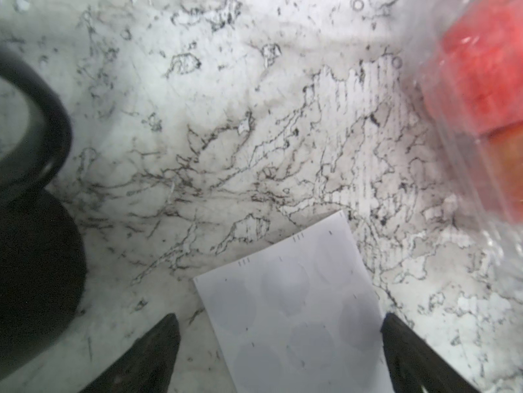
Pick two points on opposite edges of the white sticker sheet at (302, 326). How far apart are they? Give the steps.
Actual span ~ 7.2 cm
Edges: (224, 358), (377, 297)
Span in the image = sqrt((377 - 224)**2 + (358 - 297)**2) = 165 px
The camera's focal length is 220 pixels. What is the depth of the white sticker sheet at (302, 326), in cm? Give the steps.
Depth = focal length * actual span / span in the image = 220 * 7.2 / 165 = 9.6 cm
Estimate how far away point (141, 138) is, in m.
0.09
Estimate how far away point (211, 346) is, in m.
0.10
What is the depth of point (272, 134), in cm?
9.5
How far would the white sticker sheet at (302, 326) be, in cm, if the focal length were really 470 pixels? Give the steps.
Depth = focal length * actual span / span in the image = 470 * 7.2 / 165 = 20.5 cm
